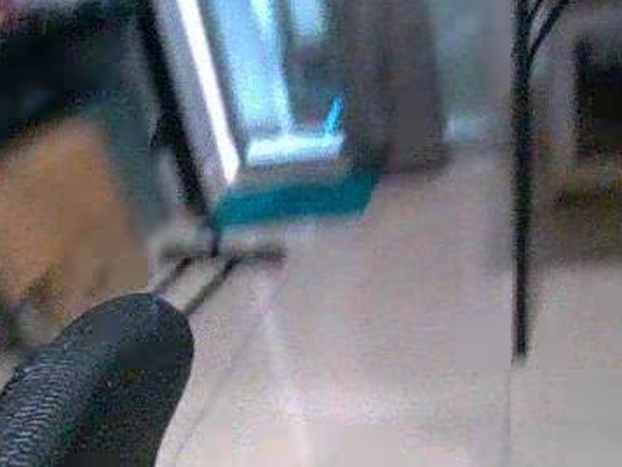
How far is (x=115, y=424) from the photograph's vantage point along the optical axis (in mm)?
74

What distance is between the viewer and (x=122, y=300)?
0.306 feet

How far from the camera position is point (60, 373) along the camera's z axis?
7.2 cm

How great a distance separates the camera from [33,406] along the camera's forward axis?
0.067m

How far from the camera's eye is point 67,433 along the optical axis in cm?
6.6

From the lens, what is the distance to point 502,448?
1087mm

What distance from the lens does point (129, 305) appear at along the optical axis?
91 millimetres

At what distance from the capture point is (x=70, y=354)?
7.5cm
